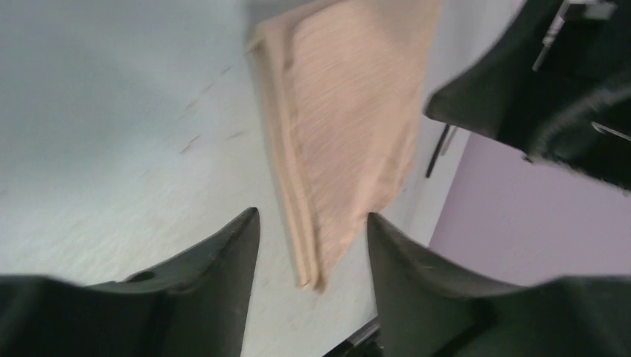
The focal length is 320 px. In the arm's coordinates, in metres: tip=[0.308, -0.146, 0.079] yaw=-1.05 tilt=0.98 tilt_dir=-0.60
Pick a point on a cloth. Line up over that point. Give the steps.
Cloth: pixel (342, 50)
Going straight down, the gripper lands at: (217, 175)
Error right in the picture ≈ 0.126 m
Error up in the picture ≈ 0.055 m
Picture right, in the arm's axes = (cos(yaw), sin(yaw)) = (cos(-1.05), sin(-1.05)) = (0.498, -0.867)
Picture up, in the arm's axes = (-sin(yaw), cos(yaw)) = (0.867, 0.498)
Move = error right * picture right + error up * picture up = 0.126 * (0.498, -0.867) + 0.055 * (0.867, 0.498) = (0.110, -0.082) m
New position = tip + move = (0.308, -0.146) + (0.110, -0.082) = (0.418, -0.228) m
Length of the move = sqrt(0.110^2 + (-0.082)^2) = 0.137 m
Lined up before the move (within 0.02 m)? 0.137 >= 0.02, so no
